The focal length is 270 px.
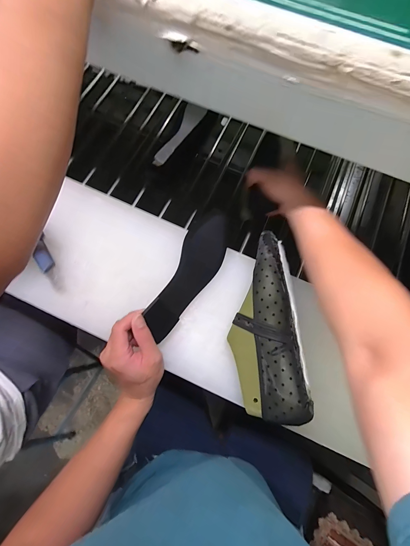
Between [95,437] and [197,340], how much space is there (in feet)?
0.687

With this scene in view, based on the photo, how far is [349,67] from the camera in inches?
8.21

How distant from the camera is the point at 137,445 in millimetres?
599

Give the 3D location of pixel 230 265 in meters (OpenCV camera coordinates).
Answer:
(0.048, -0.013, 0.493)

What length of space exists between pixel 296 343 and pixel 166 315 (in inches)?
7.91

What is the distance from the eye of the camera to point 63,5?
0.208 metres

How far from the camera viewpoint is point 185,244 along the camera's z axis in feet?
1.490

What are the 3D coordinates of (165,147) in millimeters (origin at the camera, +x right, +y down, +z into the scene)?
(-82, -262, 560)

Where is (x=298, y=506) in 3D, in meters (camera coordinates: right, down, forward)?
(0.174, 0.436, 0.498)

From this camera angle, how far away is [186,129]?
1.867 feet

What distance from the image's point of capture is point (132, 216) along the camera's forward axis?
0.533m

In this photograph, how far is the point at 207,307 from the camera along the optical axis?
466mm

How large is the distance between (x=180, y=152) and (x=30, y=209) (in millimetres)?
413

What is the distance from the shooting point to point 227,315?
18.56 inches

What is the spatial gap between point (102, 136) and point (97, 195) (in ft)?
0.535

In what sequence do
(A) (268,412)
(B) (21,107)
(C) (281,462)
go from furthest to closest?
(C) (281,462), (A) (268,412), (B) (21,107)

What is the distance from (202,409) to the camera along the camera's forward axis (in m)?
0.651

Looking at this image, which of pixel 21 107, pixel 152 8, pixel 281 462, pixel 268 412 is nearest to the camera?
pixel 21 107

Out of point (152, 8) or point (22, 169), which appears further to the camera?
point (152, 8)

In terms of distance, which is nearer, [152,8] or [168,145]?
[152,8]

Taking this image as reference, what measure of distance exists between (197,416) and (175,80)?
658 mm

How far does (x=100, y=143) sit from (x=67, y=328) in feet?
1.462
